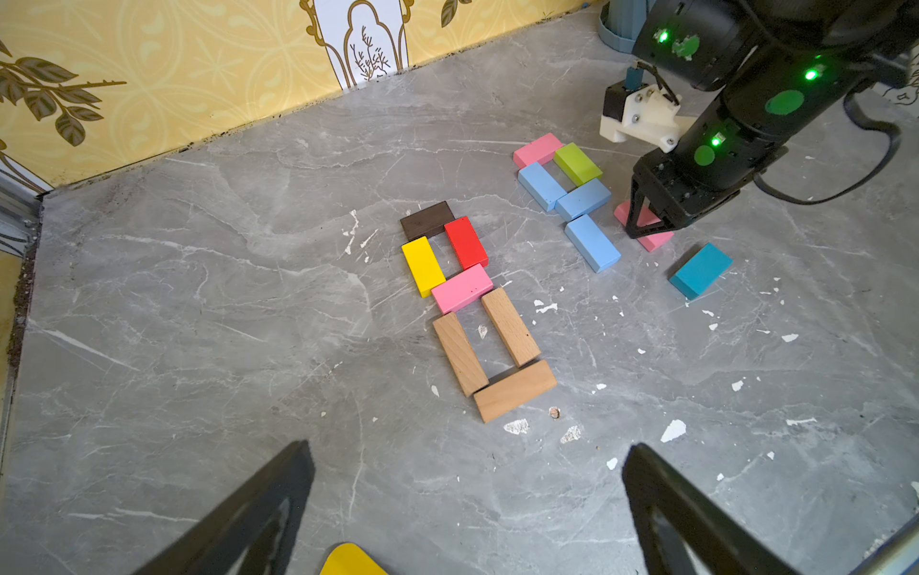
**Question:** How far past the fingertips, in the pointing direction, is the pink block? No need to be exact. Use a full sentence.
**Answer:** The remaining forward travel before the fingers are even with the pink block is 0.38 m.

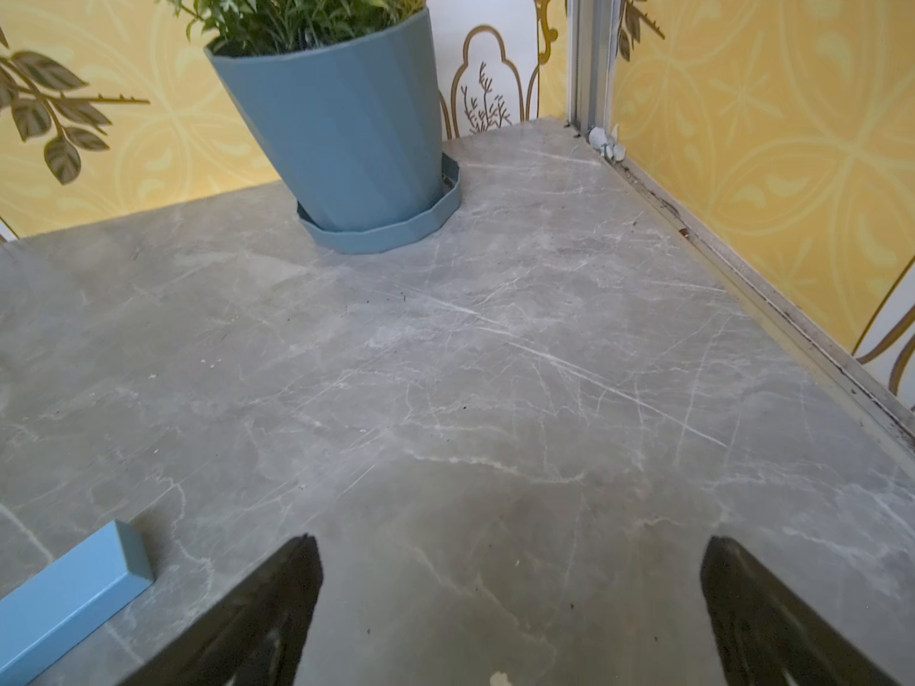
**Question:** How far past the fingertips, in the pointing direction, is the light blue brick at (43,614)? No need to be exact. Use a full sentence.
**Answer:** The remaining forward travel before the fingers are even with the light blue brick at (43,614) is 0.03 m.

